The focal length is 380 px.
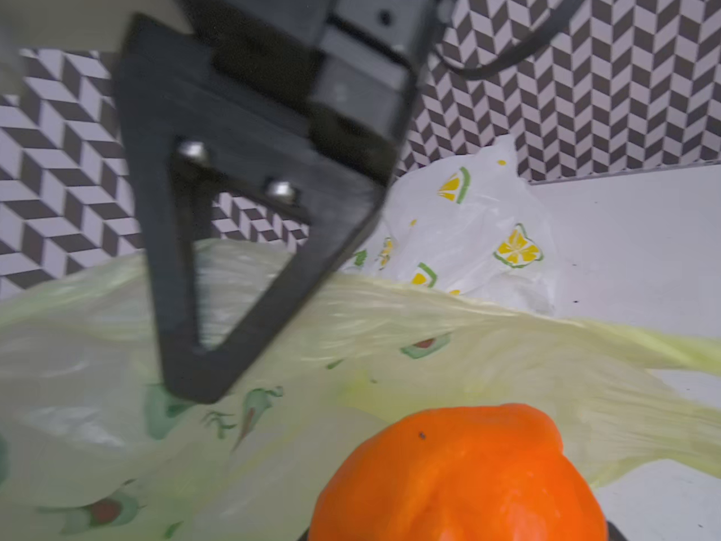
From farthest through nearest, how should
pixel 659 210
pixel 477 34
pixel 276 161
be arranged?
pixel 477 34 → pixel 659 210 → pixel 276 161

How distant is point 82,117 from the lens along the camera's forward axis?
475 millimetres

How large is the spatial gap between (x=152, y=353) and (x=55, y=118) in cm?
43.8

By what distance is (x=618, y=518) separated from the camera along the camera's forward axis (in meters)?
0.237

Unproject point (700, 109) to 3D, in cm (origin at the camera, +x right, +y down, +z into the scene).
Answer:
(43.3, -19.5, 42.9)

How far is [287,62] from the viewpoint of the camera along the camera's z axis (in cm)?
9.2

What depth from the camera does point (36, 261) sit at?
1.446 ft

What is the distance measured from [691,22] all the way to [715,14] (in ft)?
0.071

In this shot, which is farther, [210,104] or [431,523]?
[210,104]

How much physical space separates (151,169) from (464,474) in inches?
3.92

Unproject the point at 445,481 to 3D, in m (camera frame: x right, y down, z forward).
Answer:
(0.015, 0.036, 0.063)

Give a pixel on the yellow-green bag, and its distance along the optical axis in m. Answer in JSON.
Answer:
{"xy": [43, 365], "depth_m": 0.110}

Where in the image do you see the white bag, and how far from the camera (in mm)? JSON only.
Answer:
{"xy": [471, 230], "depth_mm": 436}

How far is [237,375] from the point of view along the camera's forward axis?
10.9cm

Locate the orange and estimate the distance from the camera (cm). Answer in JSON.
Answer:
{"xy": [453, 516], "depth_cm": 5.9}

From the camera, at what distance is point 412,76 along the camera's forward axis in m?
0.086

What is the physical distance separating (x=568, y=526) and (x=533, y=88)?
0.557 m

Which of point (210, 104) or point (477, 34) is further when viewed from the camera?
point (477, 34)

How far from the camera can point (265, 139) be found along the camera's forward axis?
0.105 m

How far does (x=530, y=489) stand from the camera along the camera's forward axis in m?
0.061
